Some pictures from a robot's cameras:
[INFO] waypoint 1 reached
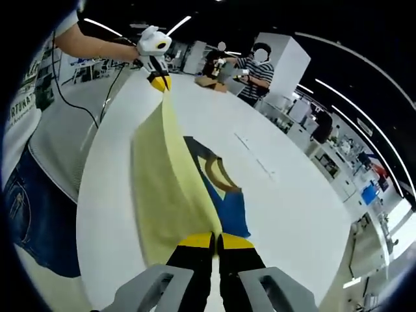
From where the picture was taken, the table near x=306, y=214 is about thirty-seven centimetres away.
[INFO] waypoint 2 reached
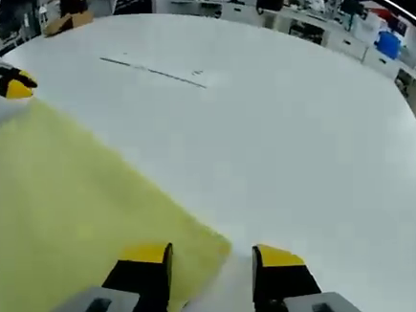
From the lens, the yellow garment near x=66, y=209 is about thirteen centimetres away.
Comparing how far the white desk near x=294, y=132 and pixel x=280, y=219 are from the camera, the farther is the white desk near x=294, y=132.
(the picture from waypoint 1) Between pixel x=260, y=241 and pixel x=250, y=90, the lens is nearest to pixel x=260, y=241.
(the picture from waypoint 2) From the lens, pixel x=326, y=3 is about three hundred twenty-two centimetres away.
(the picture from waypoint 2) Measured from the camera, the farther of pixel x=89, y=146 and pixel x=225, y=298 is pixel x=89, y=146.
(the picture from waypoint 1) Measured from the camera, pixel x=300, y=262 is twenty-three centimetres away.
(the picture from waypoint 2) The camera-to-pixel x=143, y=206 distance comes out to fourteen centimetres.
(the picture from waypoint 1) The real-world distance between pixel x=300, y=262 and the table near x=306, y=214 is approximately nineteen centimetres.
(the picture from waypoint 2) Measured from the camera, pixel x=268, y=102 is twenty-six centimetres away.
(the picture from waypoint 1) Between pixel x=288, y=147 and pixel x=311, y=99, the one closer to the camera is pixel x=288, y=147.
